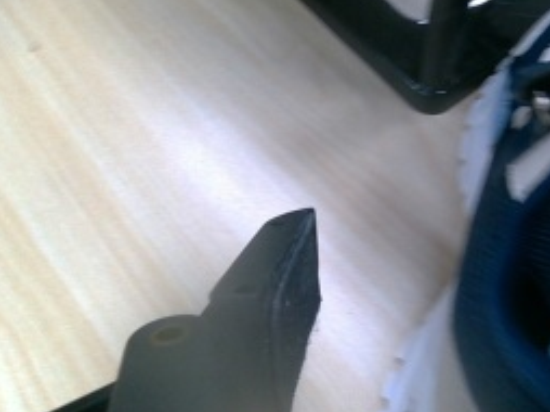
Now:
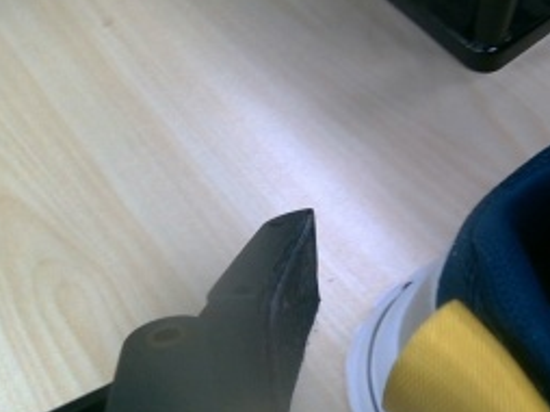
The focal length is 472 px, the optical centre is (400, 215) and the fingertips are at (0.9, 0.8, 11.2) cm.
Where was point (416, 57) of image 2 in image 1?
[362, 96]
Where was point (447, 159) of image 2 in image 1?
[389, 205]
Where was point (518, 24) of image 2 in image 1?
[466, 66]
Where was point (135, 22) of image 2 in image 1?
[65, 48]
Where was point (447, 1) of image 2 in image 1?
[396, 40]
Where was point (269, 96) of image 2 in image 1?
[206, 134]
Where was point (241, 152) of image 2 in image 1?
[171, 194]
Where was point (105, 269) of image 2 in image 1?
[12, 324]
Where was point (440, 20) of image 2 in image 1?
[388, 60]
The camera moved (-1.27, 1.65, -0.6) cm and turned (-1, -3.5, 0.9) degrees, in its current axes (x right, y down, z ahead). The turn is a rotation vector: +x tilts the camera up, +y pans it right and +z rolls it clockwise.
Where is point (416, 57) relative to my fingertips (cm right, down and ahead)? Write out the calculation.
In image 1: (362, 96)
Lens distortion: small
With the camera's turn undone = (362, 96) rotated by (1, 3.5, -0.9) degrees = (389, 88)
Parallax in y = 88 - 57 = 31 px
Pixels from centre = 88 - 215 = -127 px
Depth = (focal length · move down - pixels from centre · move ahead) / parallax = (472 · 1.65 - (-127) · (-0.6)) / 31 = (778.8 - 76.2) / 31 = 702.6 / 31 = 22.7 cm
Right of the camera = (x - centre x) · depth / focal length = (416 - 400) · 22.7 / 472 = 0.8 cm
Down from the camera = (y - centre y) · depth / focal length = (57 - 215) · 22.7 / 472 = -7.6 cm
From the fingertips = (right, down, depth) - fingertips = (0.8, -7.6, 22.7) - (0.9, 0.8, 11.2) = (-0.1, -8.4, 11.5) cm
If I closed now, would that point be between the fingertips? no
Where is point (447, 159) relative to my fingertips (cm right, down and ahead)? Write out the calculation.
In image 1: (389, 205)
Lens distortion: small
With the camera's turn undone = (389, 205) rotated by (1, 3.5, -0.9) degrees = (418, 197)
Parallax in y = 197 - 159 = 38 px
Pixels from centre = 197 - 215 = -18 px
Depth = (focal length · move down - pixels from centre · move ahead) / parallax = (472 · 1.65 - (-18) · (-0.6)) / 38 = (778.8 - 10.8) / 38 = 768 / 38 = 20.2 cm
Right of the camera = (x - centre x) · depth / focal length = (447 - 400) · 20.2 / 472 = 2.0 cm
Down from the camera = (y - centre y) · depth / focal length = (159 - 215) · 20.2 / 472 = -2.4 cm
From the fingertips = (right, down, depth) - fingertips = (2.0, -2.4, 20.2) - (0.9, 0.8, 11.2) = (1.1, -3.2, 9.0) cm
If I closed now, would that point be between the fingertips? no
